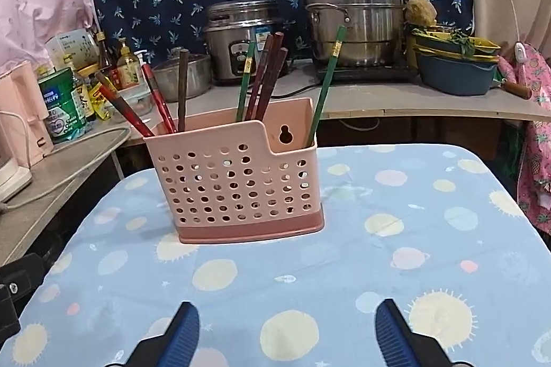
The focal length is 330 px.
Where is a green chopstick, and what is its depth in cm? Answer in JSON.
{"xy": [339, 38], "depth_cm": 31.6}
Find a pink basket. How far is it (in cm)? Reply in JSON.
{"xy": [233, 182], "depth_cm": 34.7}
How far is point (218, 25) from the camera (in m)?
0.80
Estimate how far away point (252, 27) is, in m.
0.79
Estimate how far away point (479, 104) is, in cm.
63.8
